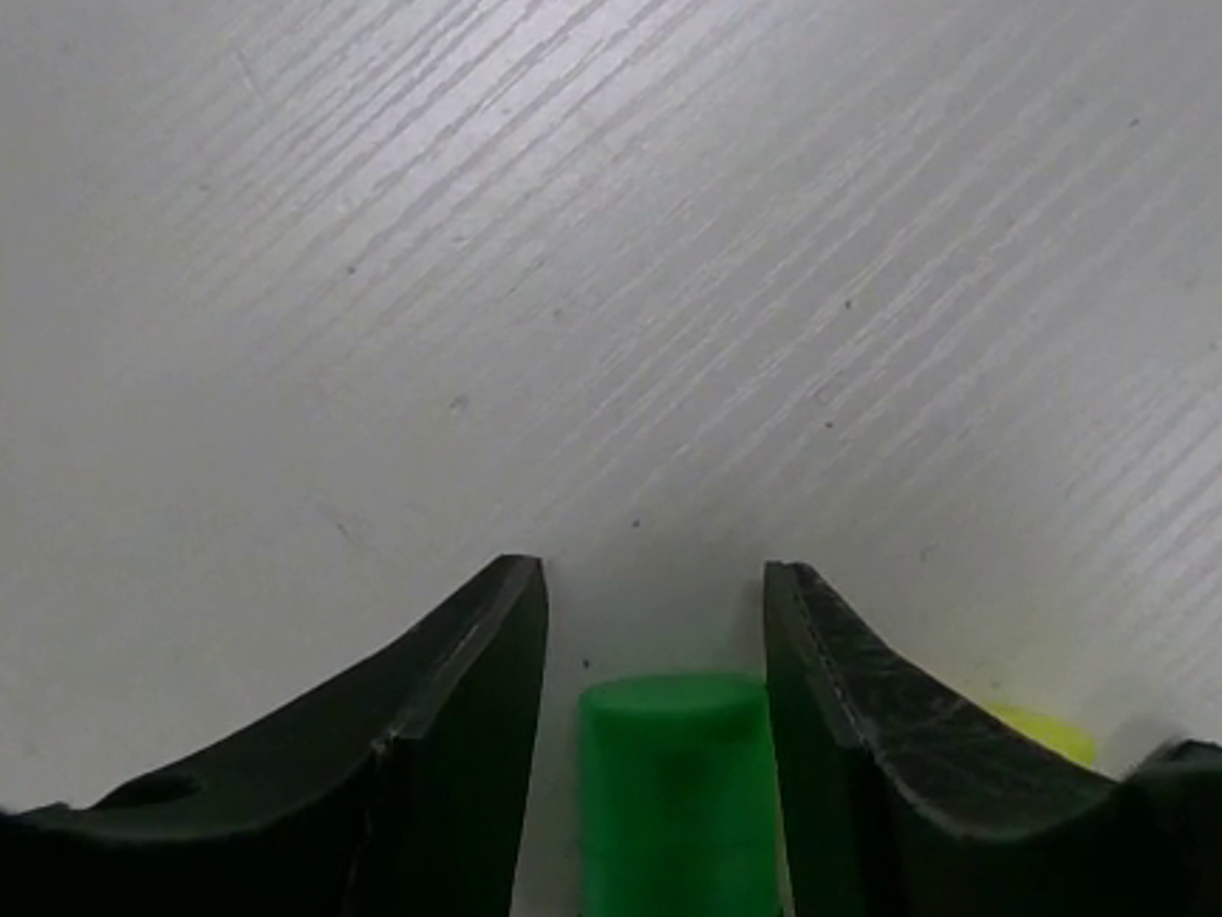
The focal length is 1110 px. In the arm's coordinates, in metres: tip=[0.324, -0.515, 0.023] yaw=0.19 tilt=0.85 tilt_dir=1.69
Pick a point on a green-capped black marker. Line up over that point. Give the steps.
Green-capped black marker: at (680, 805)
Where the gripper would land: (648, 577)
Gap right in the image ≈ 0.003 m
Gap up in the image ≈ -0.025 m
Image right, in the arm's axes = (cos(yaw), sin(yaw)) = (cos(0.19), sin(0.19)) = (0.982, 0.189)
Image up, in the arm's axes = (-sin(yaw), cos(yaw)) = (-0.189, 0.982)
Move = gap right × image right + gap up × image up = 0.003 × (0.982, 0.189) + (-0.025) × (-0.189, 0.982) = (0.008, -0.024) m
New position = tip + move = (0.324, -0.515) + (0.008, -0.024) = (0.332, -0.539) m
Length of the move = √(0.008² + (-0.024)²) = 0.025 m
Lined up to begin with (within 0.02 m)? 0.025 ≥ 0.02, so no
